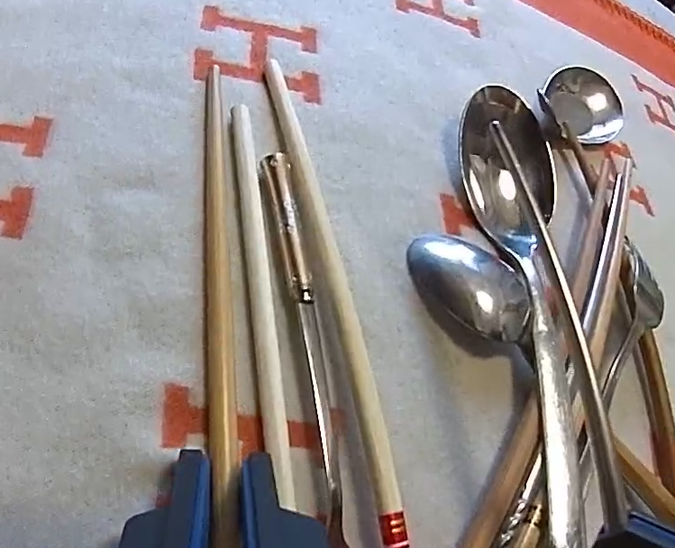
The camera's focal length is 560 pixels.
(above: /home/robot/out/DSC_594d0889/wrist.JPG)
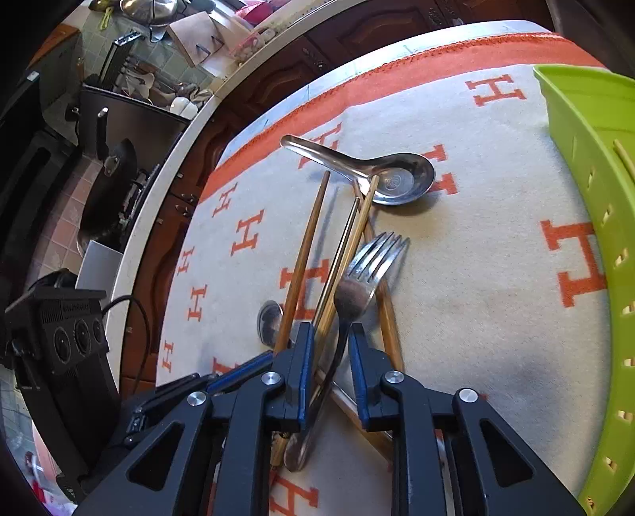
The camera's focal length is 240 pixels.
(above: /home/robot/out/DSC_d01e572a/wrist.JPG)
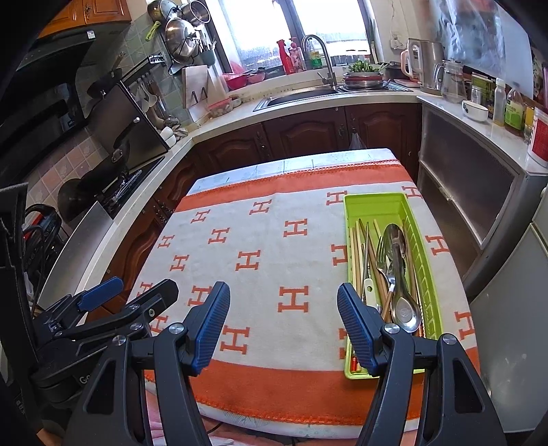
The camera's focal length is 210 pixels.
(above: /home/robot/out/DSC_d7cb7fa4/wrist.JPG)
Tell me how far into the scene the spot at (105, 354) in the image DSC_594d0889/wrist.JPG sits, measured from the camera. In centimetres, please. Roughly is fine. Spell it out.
Thirteen centimetres.

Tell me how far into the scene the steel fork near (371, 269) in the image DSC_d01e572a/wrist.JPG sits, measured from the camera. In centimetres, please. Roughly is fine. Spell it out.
Thirteen centimetres.

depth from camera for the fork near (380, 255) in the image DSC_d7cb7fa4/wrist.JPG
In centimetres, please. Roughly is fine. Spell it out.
Thirty-six centimetres.

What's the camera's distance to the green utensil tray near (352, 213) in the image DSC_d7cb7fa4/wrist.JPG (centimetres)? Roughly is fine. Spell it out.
Forty-five centimetres.

